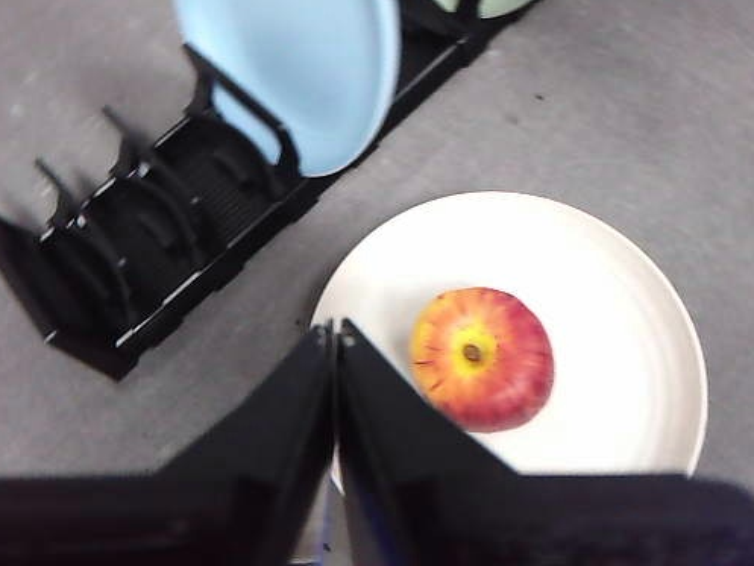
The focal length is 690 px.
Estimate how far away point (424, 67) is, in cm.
46.8
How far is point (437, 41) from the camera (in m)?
0.480
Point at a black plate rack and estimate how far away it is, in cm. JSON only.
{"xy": [126, 258], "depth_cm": 45.0}
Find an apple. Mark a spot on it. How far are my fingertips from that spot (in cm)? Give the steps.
Where the fingertips would meet: at (334, 342), depth ≈ 13.3 cm
Apple: at (483, 367), depth ≈ 31.9 cm
Ahead = object depth - fingertip depth = 31.9 - 13.3 = 18.6 cm
Right of the fingertips ≈ 6.9 cm
Down from the fingertips ≈ 5.0 cm
Straight-line distance = √(ahead² + right² + down²) = √(18.6² + 6.9² + 5.0²) = 20.5 cm
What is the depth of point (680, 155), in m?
0.417
